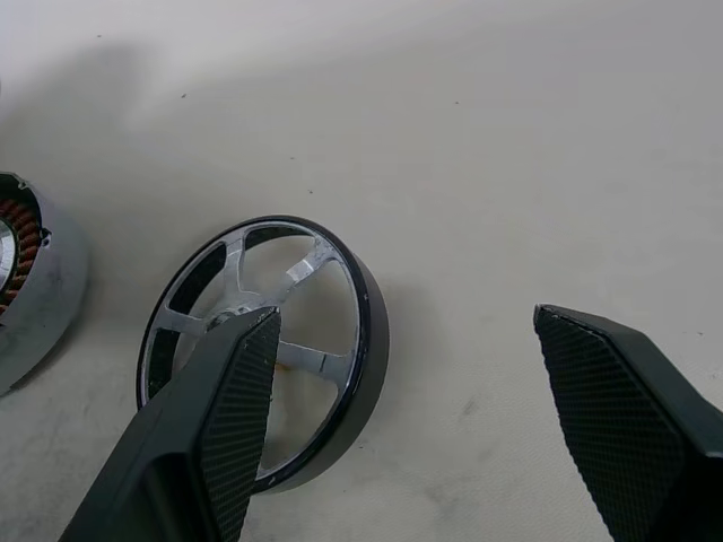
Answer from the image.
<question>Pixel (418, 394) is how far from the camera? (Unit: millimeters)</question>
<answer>143 millimeters</answer>
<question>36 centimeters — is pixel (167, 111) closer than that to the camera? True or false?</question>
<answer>true</answer>
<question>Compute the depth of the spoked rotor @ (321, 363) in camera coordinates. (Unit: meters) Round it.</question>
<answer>0.12 meters</answer>
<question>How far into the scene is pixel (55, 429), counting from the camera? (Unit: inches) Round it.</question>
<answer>6 inches</answer>
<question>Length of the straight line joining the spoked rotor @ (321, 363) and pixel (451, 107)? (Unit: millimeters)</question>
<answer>135 millimeters</answer>
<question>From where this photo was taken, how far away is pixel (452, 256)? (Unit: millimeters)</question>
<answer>163 millimeters</answer>
